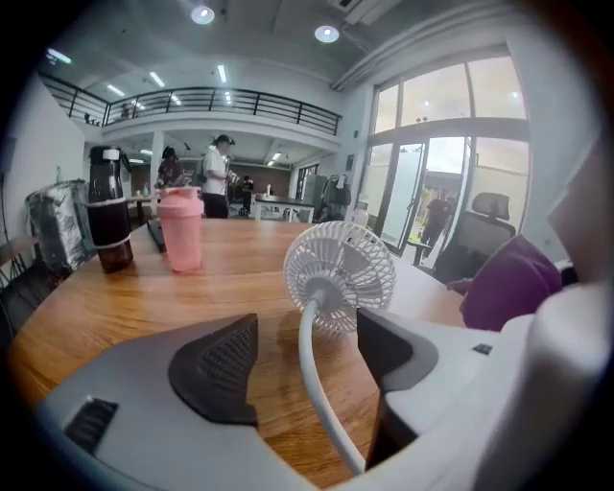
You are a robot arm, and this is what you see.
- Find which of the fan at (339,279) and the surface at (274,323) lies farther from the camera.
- the surface at (274,323)
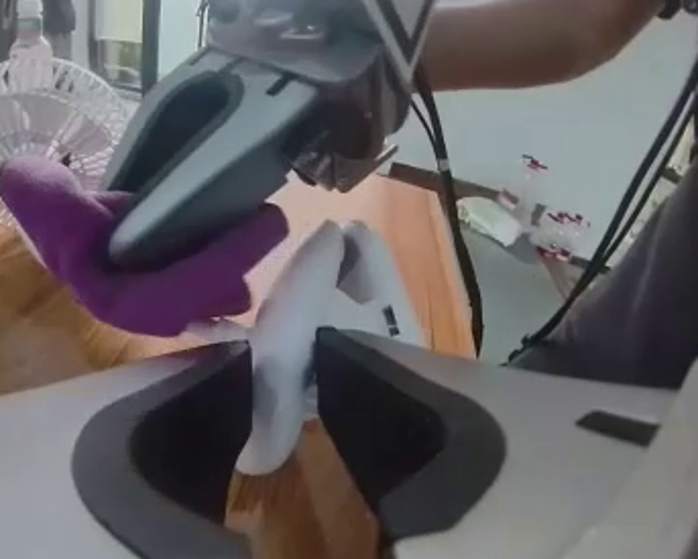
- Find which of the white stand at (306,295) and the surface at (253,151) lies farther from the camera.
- the white stand at (306,295)
